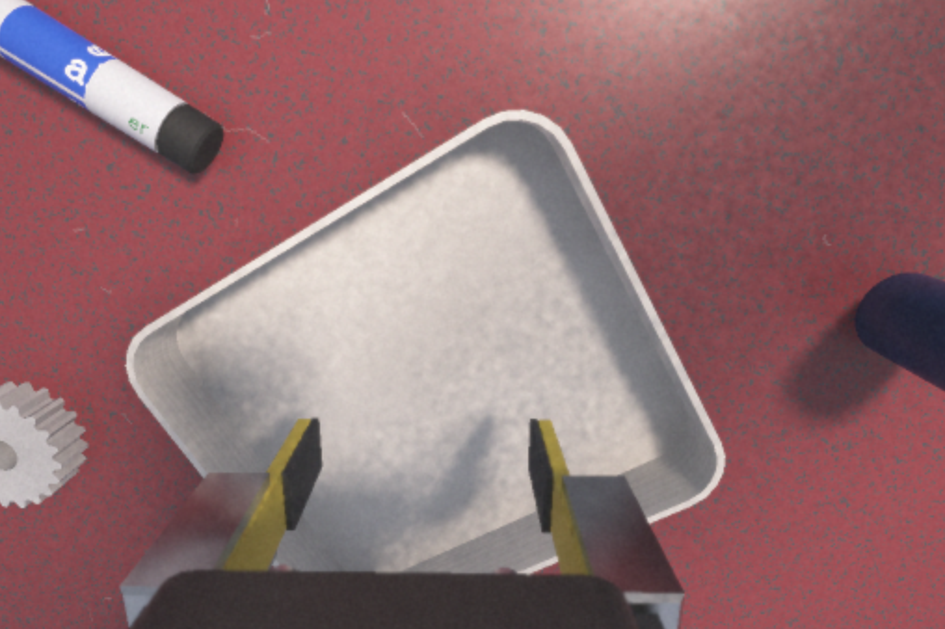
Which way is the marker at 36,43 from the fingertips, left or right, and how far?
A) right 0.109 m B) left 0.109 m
B) left 0.109 m
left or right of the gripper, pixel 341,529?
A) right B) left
B) left
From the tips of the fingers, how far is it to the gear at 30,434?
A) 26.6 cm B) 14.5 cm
B) 14.5 cm
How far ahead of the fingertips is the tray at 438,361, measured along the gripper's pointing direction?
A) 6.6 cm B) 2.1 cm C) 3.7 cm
C) 3.7 cm
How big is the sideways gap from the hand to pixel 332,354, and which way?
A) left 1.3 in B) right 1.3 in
A) left 1.3 in
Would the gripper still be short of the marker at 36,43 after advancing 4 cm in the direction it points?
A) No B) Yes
A) No
